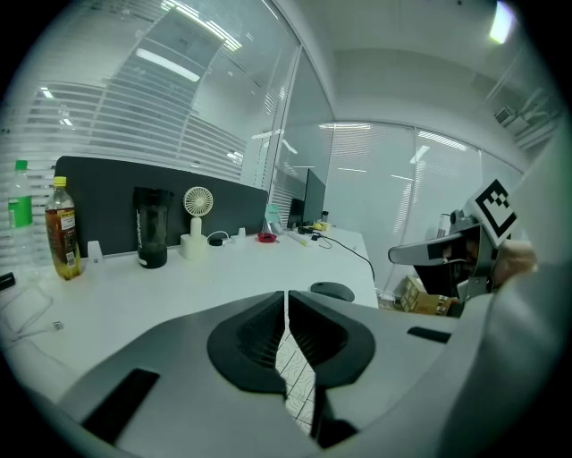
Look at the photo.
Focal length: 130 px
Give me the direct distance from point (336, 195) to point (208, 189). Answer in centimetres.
Looks like 173.6 centimetres.
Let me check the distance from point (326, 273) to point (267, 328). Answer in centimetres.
My estimate is 40.5 centimetres.
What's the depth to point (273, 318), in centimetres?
It's 7.8 centimetres away.
